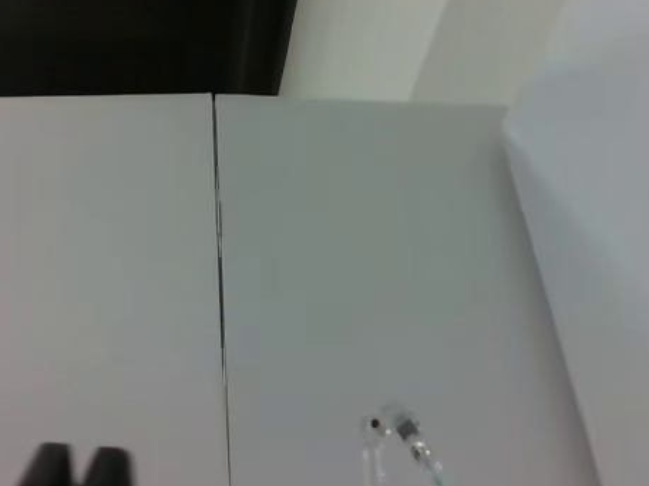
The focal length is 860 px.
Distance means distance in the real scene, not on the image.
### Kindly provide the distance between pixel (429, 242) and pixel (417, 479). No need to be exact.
About 27cm.

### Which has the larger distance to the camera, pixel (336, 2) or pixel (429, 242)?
Pixel (336, 2).

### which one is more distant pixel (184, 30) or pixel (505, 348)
Pixel (184, 30).

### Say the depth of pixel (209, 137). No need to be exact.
About 100cm.

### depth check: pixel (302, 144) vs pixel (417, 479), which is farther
Pixel (302, 144).

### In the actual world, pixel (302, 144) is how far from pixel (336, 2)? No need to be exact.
About 122cm.

